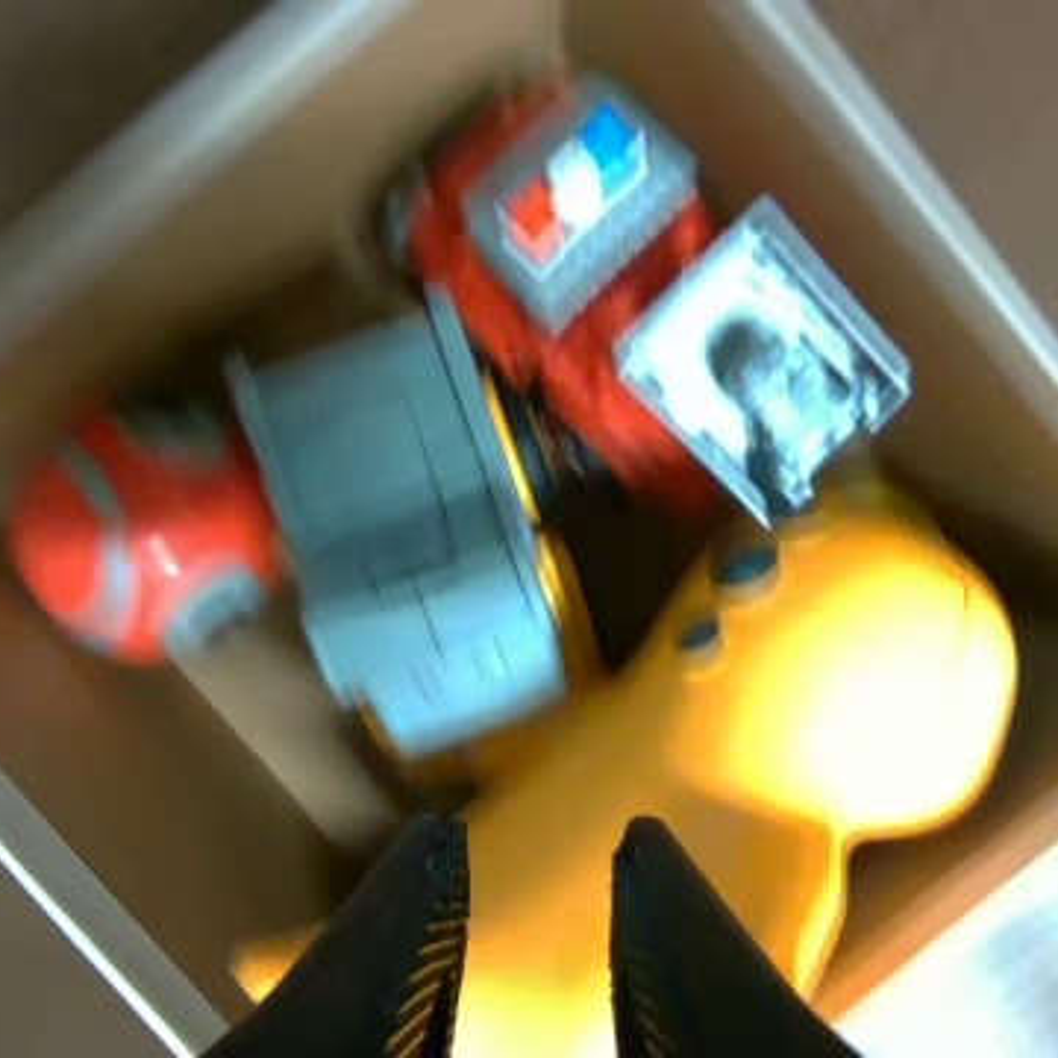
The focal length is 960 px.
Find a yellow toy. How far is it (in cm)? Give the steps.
Position in the image: (794, 730)
Edges: (591, 696), (839, 921)
Span in pixels = √((839 - 591)² + (921 - 696)²) = 335 px
Physical span ≈ 5.9 cm
Depth = focal length × physical span / span in pixels = 960 × 5.9 / 335 = 16.9 cm
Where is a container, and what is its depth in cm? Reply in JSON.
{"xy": [160, 827], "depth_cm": 19.1}
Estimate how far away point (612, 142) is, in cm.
17.3
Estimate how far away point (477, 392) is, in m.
0.18
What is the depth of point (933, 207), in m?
0.16
